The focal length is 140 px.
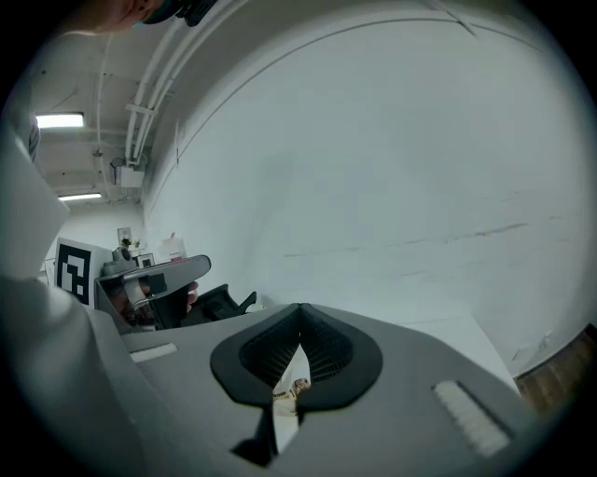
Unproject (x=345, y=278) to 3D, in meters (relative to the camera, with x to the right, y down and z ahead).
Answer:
(0.166, 0.156, 0.489)

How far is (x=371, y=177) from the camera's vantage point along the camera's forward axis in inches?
15.98

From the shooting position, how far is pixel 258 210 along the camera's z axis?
25.25 inches

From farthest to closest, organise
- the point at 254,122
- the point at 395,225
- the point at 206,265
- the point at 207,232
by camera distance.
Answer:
the point at 207,232
the point at 254,122
the point at 395,225
the point at 206,265

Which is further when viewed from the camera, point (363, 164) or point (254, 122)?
point (254, 122)

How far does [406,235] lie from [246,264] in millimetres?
738

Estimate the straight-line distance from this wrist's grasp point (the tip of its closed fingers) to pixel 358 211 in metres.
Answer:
0.412

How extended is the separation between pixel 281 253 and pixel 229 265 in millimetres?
425

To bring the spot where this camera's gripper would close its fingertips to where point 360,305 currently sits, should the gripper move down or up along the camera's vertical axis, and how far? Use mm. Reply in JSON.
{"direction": "down", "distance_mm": 209}

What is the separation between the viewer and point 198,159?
2.933 ft

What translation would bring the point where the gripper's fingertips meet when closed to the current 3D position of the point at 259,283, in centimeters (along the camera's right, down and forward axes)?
(-20.8, 20.4, 60.3)

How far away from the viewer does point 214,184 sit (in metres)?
0.805

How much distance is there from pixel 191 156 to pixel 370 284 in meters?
1.565

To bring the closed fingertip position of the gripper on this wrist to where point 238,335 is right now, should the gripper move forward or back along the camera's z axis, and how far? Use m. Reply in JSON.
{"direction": "back", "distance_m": 0.045}

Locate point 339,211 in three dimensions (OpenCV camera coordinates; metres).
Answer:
(0.134, -0.085, 0.471)

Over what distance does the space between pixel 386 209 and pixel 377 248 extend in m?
0.130

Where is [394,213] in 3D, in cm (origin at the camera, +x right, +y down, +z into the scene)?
(29.4, -6.8, 38.9)

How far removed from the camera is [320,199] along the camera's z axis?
1.633ft

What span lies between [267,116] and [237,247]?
70.4 centimetres

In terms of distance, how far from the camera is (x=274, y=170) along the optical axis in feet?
1.876

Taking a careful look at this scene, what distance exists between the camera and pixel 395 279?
40.7 cm

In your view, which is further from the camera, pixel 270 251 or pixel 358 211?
pixel 270 251

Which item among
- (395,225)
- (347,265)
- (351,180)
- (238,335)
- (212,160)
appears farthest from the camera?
(212,160)

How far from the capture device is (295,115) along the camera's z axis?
49.1 centimetres

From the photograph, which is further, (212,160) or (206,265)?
(212,160)

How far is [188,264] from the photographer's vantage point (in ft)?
0.505

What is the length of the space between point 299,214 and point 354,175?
24.7 cm
